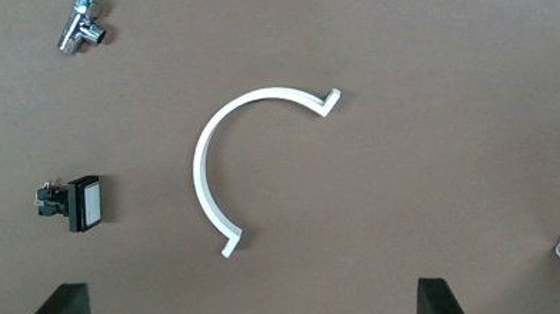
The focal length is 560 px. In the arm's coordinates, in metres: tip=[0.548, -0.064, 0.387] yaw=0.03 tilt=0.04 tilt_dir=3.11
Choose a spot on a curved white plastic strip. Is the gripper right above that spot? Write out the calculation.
Curved white plastic strip: at (320, 106)
Where the gripper would land: (299, 111)
Gap right in the picture ≈ 0.021 m
Gap up in the picture ≈ 0.007 m
Picture right, in the arm's axes = (cos(yaw), sin(yaw)) = (cos(0.03), sin(0.03)) = (1.000, 0.030)
Picture up, in the arm's axes = (-sin(yaw), cos(yaw)) = (-0.030, 1.000)
Move = gap right × picture right + gap up × picture up = 0.021 × (1.000, 0.030) + 0.007 × (-0.030, 1.000) = (0.021, 0.008) m
Goal = tip + move = (0.548, -0.064) + (0.021, 0.008) = (0.569, -0.056) m
Length of the move = √(0.021² + 0.008²) = 0.022 m
Lined up (within 0.02 m)? 0.022 ≥ 0.02, so no
